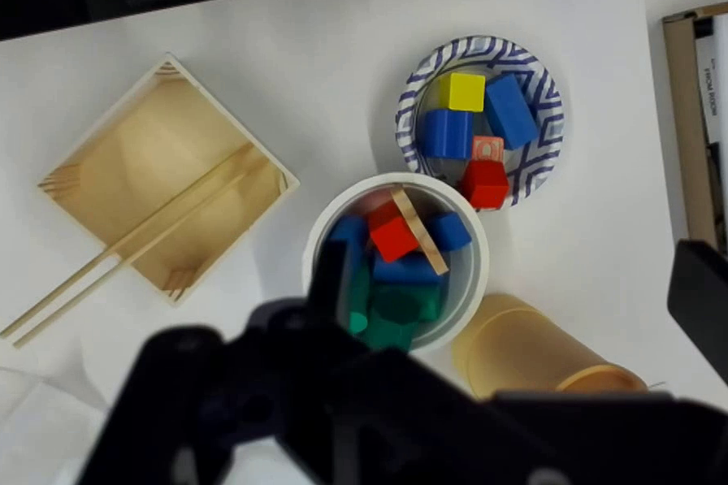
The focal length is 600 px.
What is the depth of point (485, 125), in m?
0.538
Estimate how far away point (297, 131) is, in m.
0.506
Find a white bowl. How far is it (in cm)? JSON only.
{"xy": [430, 193], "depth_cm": 48.5}
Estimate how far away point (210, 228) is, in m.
0.493
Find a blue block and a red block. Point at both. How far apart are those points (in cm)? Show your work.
Blue block: at (509, 116), depth ~ 51.1 cm
Red block: at (484, 183), depth ~ 48.9 cm
Offset in the image plane ~ 6.3 cm
Depth offset = 51.1 - 48.9 = 2.2 cm
Distance = sqrt(offset in the image plane**2 + depth offset**2) = sqrt(6.3**2 + 2.2**2) = 6.7 cm
